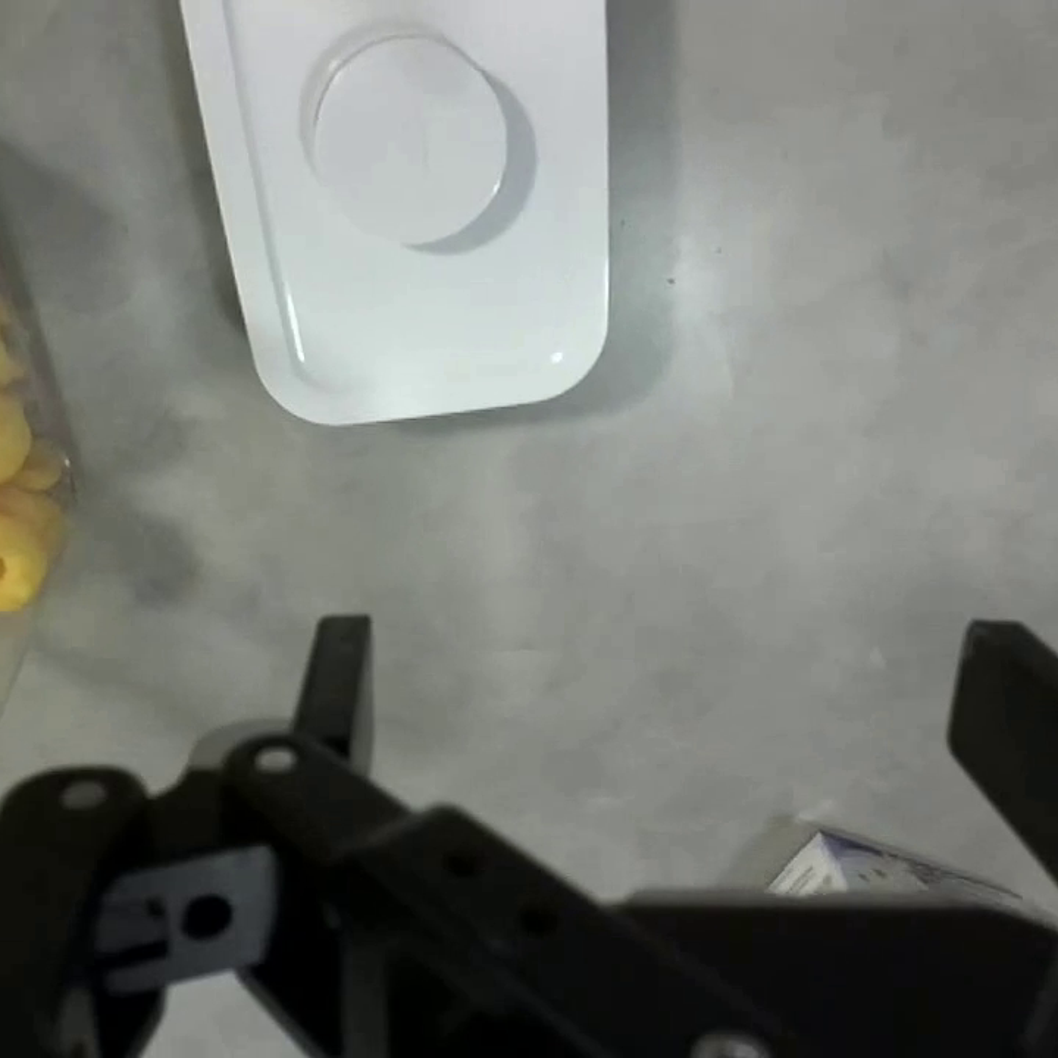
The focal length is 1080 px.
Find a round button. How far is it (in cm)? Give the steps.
Position in the image: (407, 137)
Opposite edges: (350, 56), (471, 222)
Apparent size = √((471 - 350)² + (222 - 56)²) = 205 px
Real size ≈ 5.8 cm
Distance = focal length · real size / apparent size = 1080 · 5.8 / 205 = 30.6 cm
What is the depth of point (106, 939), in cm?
9.9
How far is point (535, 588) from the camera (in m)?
0.410
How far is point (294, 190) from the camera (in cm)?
32.1
